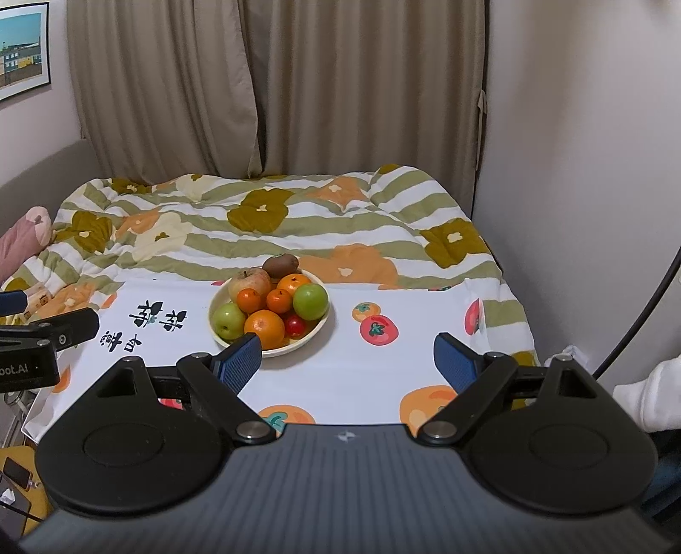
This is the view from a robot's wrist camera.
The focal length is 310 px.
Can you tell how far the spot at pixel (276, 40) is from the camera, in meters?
The depth is 1.086 m.

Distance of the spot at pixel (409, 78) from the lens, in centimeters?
Maybe 123.8 cm.

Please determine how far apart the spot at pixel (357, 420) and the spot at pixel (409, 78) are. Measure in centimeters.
Straight line: 137.4 cm.

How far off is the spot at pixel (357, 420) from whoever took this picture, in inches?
14.2 in from the camera.

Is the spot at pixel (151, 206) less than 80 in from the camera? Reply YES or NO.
YES

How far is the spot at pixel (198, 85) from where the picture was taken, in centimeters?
About 118.1 cm.

